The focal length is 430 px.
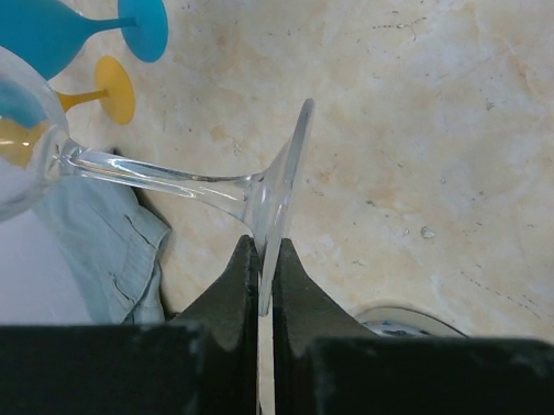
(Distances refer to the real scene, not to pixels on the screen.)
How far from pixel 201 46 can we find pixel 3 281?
0.503 m

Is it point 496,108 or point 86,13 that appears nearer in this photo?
point 496,108

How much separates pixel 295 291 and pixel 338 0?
22.1 centimetres

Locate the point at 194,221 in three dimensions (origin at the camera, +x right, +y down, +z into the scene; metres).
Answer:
(-0.088, 0.014, 0.455)

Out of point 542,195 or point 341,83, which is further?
point 341,83

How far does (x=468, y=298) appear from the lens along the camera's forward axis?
0.281 meters

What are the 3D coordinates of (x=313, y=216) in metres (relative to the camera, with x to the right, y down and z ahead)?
(0.029, 0.007, 0.341)

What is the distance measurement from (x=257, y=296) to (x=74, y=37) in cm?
31.5

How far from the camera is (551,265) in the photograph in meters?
0.240

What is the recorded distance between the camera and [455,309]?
29.1cm

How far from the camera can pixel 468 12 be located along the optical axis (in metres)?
0.218

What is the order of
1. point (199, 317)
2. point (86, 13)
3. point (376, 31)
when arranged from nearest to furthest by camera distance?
point (199, 317), point (376, 31), point (86, 13)

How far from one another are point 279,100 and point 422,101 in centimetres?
10.9

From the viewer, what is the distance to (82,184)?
21.76 inches

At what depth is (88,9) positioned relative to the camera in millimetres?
436

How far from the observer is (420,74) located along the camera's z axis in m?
0.246

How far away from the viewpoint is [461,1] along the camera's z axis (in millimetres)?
219

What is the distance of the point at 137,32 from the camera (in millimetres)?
395

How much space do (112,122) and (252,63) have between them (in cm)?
24.0

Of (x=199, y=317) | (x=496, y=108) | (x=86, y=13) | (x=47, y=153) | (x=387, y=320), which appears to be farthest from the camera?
(x=86, y=13)

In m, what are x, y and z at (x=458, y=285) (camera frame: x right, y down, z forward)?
(0.118, 0.051, 0.282)

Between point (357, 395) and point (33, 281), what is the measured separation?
729mm

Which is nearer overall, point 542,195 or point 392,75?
point 542,195
